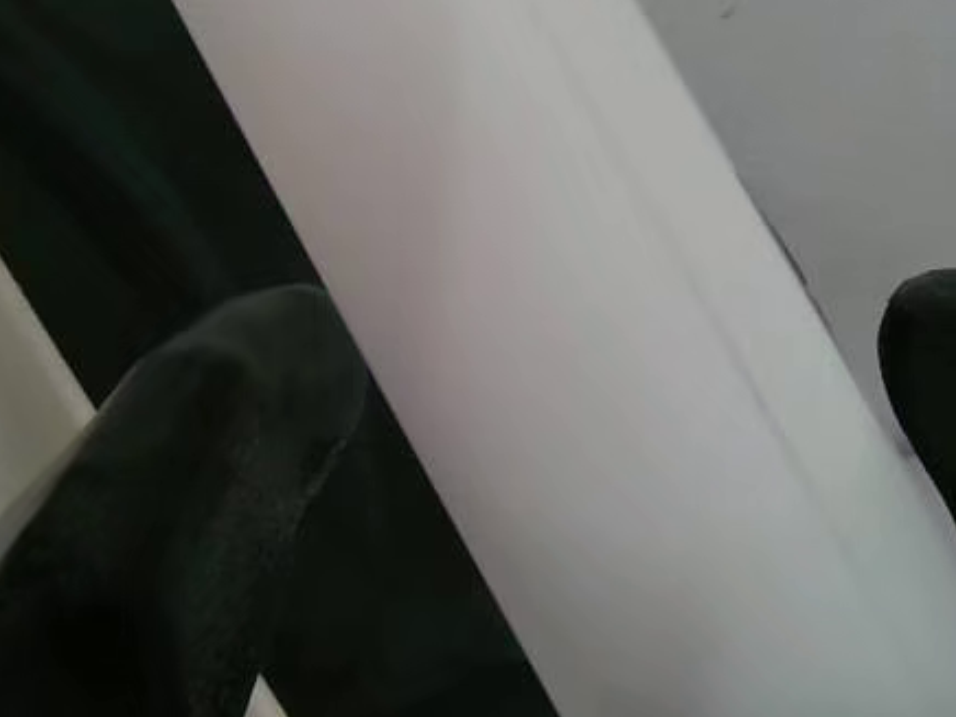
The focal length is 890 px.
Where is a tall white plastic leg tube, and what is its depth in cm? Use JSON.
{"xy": [742, 606], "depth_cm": 6.8}
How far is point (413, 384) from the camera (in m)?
0.080
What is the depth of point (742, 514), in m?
0.069
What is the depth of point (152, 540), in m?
0.059
